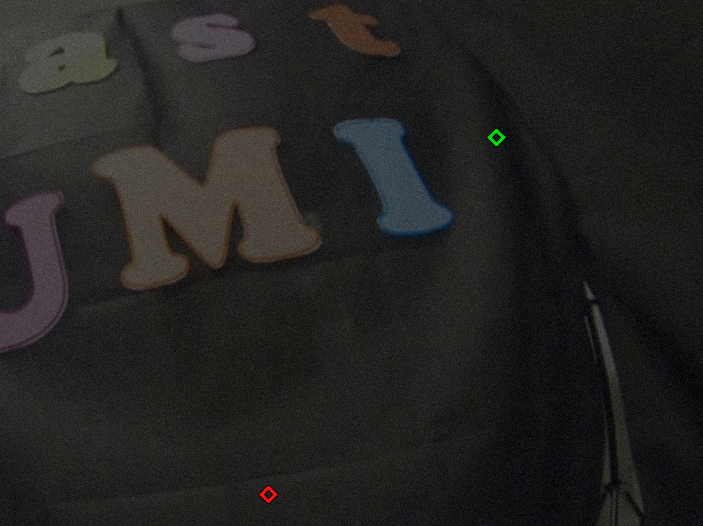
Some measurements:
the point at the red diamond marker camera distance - 62 cm.
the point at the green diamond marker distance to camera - 100 cm.
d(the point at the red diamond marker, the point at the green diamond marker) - 89 cm.
